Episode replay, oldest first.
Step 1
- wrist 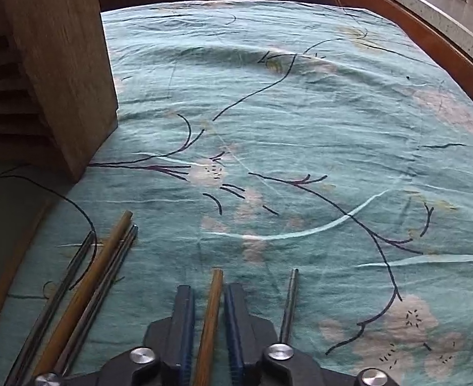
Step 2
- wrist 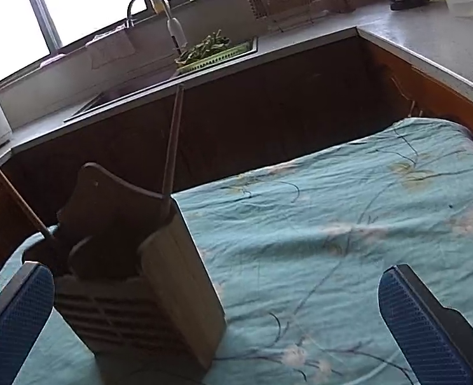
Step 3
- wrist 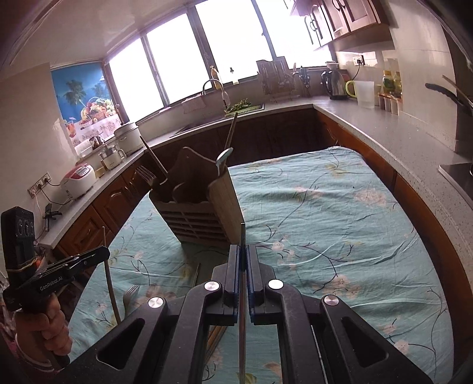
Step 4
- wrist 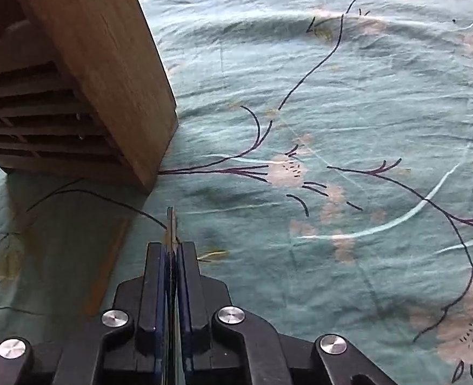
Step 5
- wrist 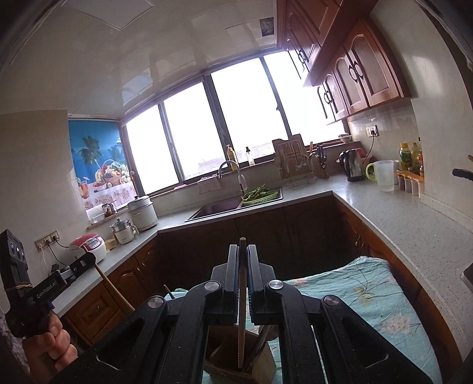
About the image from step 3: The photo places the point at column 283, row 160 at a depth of 22 inches.
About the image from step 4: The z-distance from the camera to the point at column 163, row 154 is 8 inches.
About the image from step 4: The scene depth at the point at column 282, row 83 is 9 inches.
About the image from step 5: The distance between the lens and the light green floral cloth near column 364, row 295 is 14 inches.
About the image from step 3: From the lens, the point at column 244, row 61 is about 60 inches away.
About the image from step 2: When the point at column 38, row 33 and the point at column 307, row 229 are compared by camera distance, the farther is the point at column 38, row 33.
